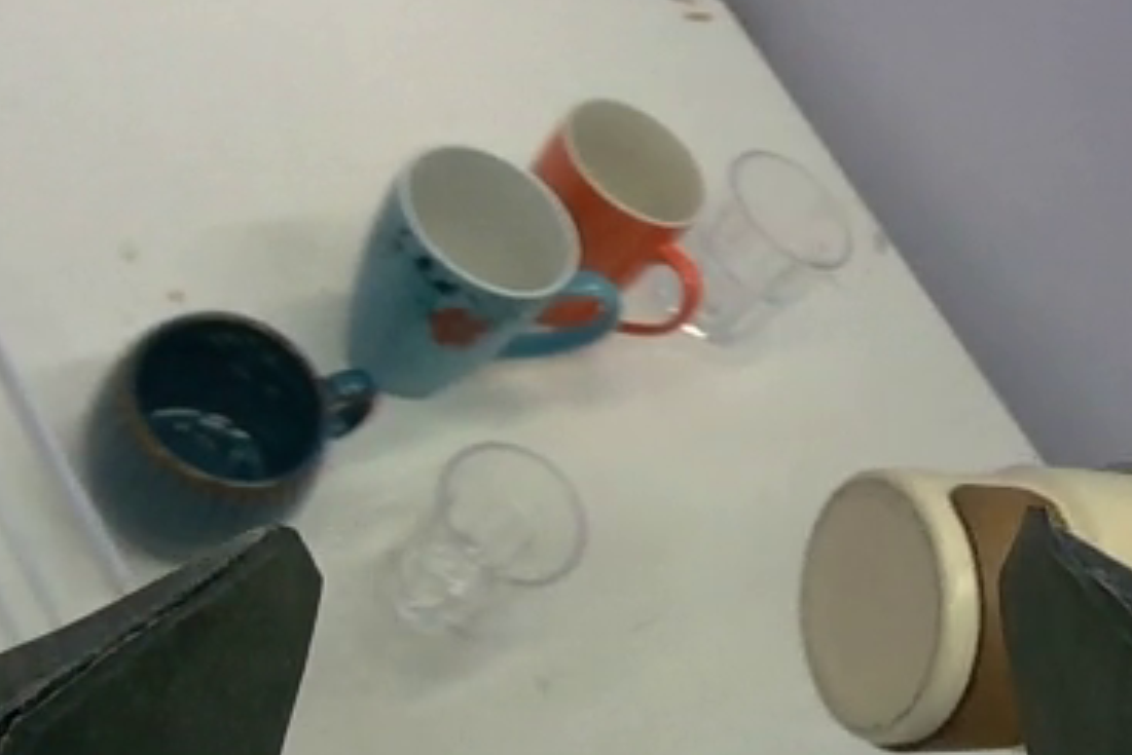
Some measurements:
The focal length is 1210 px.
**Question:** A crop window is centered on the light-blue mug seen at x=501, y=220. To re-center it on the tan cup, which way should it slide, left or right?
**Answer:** right

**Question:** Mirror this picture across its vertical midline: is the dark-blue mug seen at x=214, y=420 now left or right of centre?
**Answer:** right

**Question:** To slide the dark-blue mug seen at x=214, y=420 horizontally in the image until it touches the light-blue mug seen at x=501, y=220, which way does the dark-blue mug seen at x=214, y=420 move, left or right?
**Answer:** right

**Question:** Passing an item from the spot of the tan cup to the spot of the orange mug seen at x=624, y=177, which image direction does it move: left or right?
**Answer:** left

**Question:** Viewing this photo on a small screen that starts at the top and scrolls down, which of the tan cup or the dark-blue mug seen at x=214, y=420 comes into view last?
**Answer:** the tan cup

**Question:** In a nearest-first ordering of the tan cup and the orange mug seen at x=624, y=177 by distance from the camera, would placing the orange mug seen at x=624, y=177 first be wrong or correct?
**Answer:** wrong

